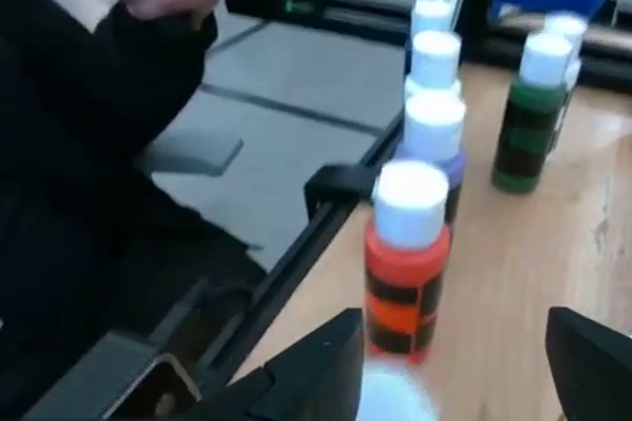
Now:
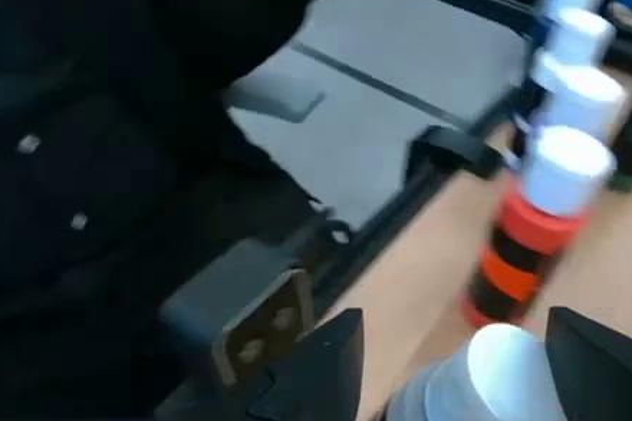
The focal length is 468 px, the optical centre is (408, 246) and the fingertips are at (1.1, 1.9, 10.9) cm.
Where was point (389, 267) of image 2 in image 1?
[299, 312]
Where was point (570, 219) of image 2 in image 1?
[433, 248]
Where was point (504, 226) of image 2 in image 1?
[371, 270]
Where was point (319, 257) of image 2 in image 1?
[208, 326]
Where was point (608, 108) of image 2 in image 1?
[454, 129]
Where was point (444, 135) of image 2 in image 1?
[337, 175]
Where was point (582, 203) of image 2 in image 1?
[438, 232]
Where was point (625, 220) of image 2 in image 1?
[525, 223]
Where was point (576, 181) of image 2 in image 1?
[424, 215]
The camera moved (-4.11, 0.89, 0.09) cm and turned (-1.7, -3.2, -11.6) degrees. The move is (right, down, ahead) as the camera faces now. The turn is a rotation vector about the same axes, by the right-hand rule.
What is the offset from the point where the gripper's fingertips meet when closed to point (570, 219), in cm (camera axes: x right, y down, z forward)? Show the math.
In image 1: (433, 248)
Lens distortion: small
With the camera's turn undone = (433, 248) rotated by (1.7, 3.2, 11.6) degrees = (460, 242)
Disparity in x = 460 - 570 = -110 px
Pixels from centre = 460 - 408 = 52 px
Depth = (focal length * move right - pixels from centre * move ahead) / disparity = (468 * (-4.11) - 52 * 0.09) / (-110) = (-1923.48 - 4.68) / (-110) = -1928.16 / (-110) = 17.5 cm
Right of the camera = (x - centre x) * depth / focal length = (570 - 408) * 17.5 / 468 = 6.1 cm
Down from the camera = (y - centre y) * depth / focal length = (219 - 246) * 17.5 / 468 = -1.0 cm
From the fingertips = (right, down, depth) - fingertips = (6.1, -1.0, 17.5) - (1.1, 1.9, 10.9) = (5.0, -2.9, 6.6) cm
Between the fingers? no
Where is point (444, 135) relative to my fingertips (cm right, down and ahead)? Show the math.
In image 1: (337, 175)
Lens distortion: small
With the camera's turn undone = (337, 175) rotated by (1.7, 3.2, 11.6) degrees = (380, 151)
Disparity in x = 380 - 444 = -64 px
Pixels from centre = 380 - 408 = -28 px
Depth = (focal length * move right - pixels from centre * move ahead) / disparity = (468 * (-4.11) - (-28) * 0.09) / (-64) = (-1923.48 - (-2.52)) / (-64) = -1920.96 / (-64) = 30.0 cm
Right of the camera = (x - centre x) * depth / focal length = (444 - 408) * 30.0 / 468 = 2.3 cm
Down from the camera = (y - centre y) * depth / focal length = (135 - 246) * 30.0 / 468 = -7.1 cm
From the fingertips = (right, down, depth) - fingertips = (2.3, -7.1, 30.0) - (1.1, 1.9, 10.9) = (1.2, -9.0, 19.1) cm
Between the fingers? no
